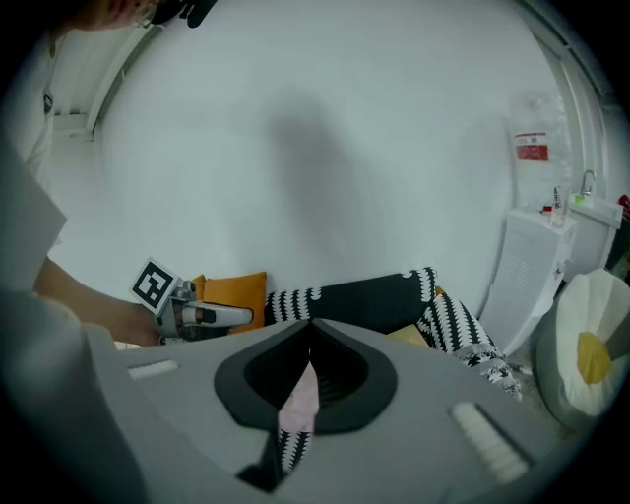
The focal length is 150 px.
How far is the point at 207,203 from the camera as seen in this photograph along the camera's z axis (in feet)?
2.125

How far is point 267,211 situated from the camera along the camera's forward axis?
24.83 inches

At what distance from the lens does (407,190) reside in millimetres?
523

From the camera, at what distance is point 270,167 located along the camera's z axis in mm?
565

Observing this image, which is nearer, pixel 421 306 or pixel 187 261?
pixel 421 306

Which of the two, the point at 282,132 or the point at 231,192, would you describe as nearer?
the point at 282,132

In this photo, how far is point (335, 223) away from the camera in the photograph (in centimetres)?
60.7

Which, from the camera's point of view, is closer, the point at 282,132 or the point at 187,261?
the point at 282,132

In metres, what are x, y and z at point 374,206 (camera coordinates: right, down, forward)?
(0.245, -0.179, 0.561)

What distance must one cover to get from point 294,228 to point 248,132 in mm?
479

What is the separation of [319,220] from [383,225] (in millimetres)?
267

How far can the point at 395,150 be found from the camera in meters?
0.483

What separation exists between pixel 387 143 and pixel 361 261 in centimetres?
50.5

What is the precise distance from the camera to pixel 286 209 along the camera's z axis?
617mm

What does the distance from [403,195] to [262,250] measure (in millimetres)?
667

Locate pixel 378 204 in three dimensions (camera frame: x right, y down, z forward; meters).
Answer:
(0.261, -0.186, 0.556)

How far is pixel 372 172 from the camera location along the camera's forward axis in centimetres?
52.6
